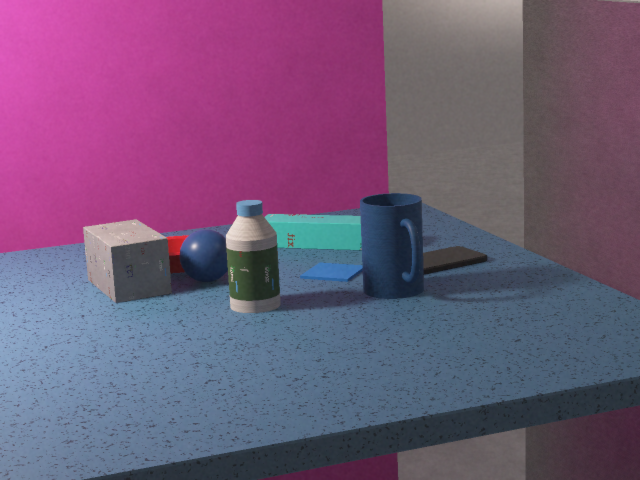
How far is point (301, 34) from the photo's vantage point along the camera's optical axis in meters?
2.021

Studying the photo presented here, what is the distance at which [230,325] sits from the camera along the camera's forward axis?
4.608ft

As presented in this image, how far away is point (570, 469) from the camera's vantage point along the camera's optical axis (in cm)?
203.3

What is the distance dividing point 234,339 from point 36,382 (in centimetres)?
22.1

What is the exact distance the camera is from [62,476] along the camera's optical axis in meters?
1.030

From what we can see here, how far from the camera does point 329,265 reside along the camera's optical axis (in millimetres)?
1620

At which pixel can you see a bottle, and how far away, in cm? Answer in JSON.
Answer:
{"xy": [252, 261], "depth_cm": 143.1}

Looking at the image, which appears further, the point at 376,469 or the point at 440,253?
the point at 376,469

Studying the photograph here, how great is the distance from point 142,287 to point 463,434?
1.742ft

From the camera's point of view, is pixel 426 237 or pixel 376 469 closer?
pixel 426 237

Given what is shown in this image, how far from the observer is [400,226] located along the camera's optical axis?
4.772 ft

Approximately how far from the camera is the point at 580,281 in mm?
1509

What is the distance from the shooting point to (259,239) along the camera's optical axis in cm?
142.7

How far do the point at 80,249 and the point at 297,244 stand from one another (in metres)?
0.316

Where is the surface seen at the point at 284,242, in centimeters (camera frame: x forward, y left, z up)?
(173.1, 4.9, -0.3)

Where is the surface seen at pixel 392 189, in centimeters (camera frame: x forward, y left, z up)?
(569.1, -33.1, 23.0)

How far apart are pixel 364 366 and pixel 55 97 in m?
0.867

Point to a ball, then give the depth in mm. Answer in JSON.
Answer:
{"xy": [204, 255], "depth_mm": 1547}

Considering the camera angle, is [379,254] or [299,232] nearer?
[379,254]
